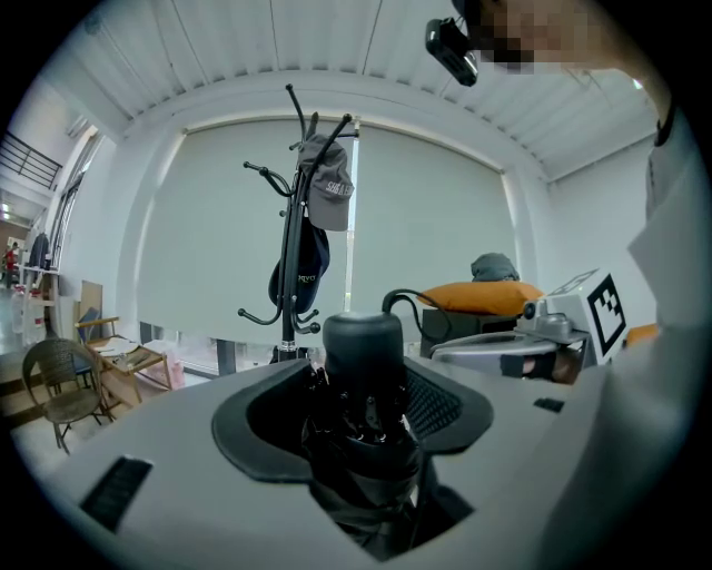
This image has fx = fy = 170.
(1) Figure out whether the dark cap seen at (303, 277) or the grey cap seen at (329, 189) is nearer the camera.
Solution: The grey cap.
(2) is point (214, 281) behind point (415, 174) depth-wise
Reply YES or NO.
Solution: NO.
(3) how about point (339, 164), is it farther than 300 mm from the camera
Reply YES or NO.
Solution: YES.
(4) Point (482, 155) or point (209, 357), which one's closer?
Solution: Point (209, 357).
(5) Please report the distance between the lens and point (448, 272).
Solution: 1175 mm.
